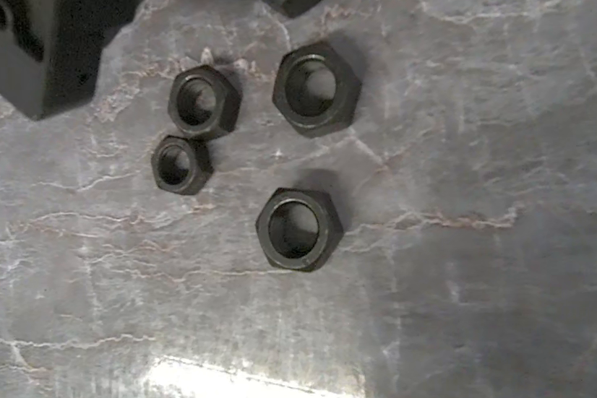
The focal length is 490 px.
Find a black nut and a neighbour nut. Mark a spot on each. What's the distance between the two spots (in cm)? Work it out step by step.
Black nut: pixel (295, 223), depth ≈ 15.8 cm
Neighbour nut: pixel (204, 97), depth ≈ 16.7 cm
Offset in the image plane ≈ 5.1 cm
Depth offset = 16.7 - 15.8 = 0.9 cm
Total distance = sqrt(offset in the image plane^2 + depth offset^2) = sqrt(5.1^2 + 0.9^2) = 5.2 cm
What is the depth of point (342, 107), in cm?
14.2
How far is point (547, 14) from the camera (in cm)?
13.5
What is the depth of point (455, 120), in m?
0.144
